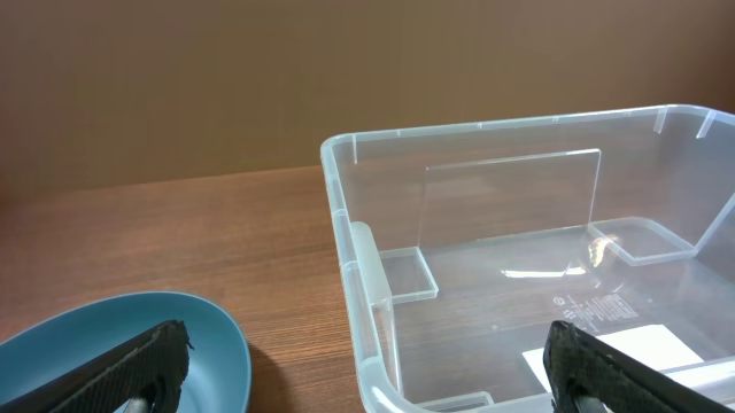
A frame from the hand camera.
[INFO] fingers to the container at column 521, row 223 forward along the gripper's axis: 29.2 cm
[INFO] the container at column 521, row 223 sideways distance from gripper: 16.9 cm right
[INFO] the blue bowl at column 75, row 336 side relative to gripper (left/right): Left
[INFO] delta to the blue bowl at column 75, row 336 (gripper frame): 22.4 cm left, 14.1 cm down, 13.8 cm forward
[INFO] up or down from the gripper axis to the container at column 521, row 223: Down
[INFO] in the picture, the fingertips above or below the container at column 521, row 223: Below
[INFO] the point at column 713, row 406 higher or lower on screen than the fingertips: Lower
